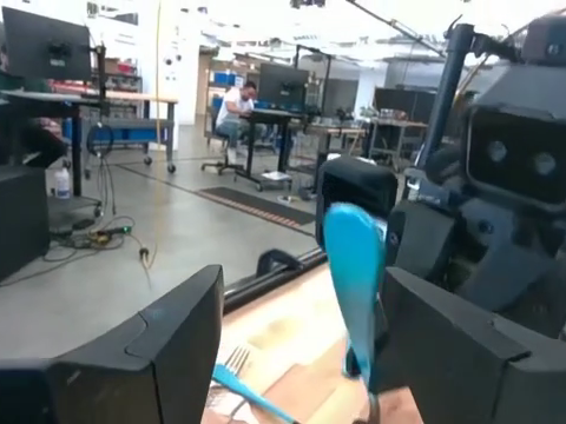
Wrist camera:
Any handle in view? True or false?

true

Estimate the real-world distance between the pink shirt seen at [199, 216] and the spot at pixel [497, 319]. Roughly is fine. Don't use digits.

no pink shirt in this image

